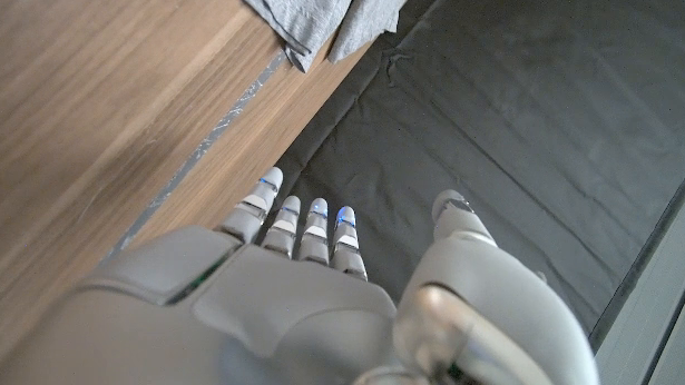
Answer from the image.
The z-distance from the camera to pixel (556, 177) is 59.8 centimeters.
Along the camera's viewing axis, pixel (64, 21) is 9.7 centimeters out.
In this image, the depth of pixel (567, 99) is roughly 63.1 centimeters.
